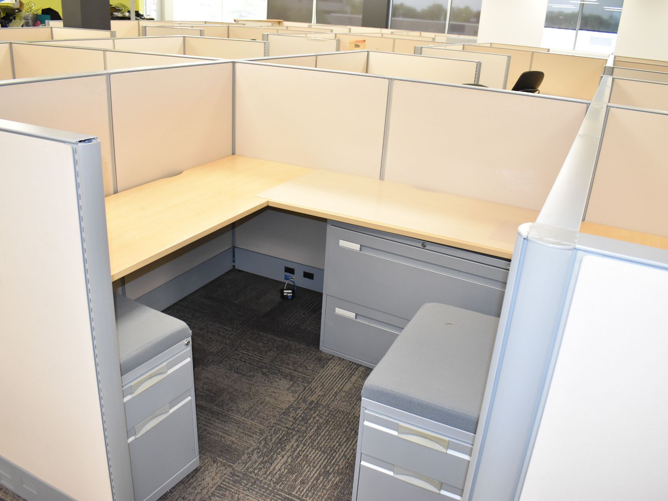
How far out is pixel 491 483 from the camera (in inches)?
28.6

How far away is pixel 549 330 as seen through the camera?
622 mm

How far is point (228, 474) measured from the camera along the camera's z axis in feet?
5.54

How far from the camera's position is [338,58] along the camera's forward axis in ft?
11.7

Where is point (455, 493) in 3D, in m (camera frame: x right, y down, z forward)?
(0.30, 0.60, 1.31)

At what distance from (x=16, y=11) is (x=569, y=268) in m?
10.4

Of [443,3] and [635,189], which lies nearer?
[635,189]

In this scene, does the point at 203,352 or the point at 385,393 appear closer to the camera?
the point at 385,393

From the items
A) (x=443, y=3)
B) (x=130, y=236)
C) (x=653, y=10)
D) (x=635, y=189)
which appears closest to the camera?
(x=130, y=236)

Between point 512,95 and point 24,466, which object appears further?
point 512,95

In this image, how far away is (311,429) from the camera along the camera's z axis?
75.1 inches

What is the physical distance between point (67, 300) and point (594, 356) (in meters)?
1.02

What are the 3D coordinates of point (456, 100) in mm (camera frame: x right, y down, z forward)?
(500, -612, 2182)

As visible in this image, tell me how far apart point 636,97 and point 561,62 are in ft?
7.26

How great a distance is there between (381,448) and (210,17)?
12.2 m

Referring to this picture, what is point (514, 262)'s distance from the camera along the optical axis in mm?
646

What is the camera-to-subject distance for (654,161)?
192 centimetres

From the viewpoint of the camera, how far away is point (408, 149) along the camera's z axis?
2.33 meters

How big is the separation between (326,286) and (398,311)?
328mm

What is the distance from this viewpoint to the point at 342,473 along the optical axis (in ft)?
5.67

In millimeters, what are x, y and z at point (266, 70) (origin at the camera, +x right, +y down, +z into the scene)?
(-318, -846, 2502)

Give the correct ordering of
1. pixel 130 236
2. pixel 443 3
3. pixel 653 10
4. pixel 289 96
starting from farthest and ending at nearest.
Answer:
pixel 443 3, pixel 653 10, pixel 289 96, pixel 130 236

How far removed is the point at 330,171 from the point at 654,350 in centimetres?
203
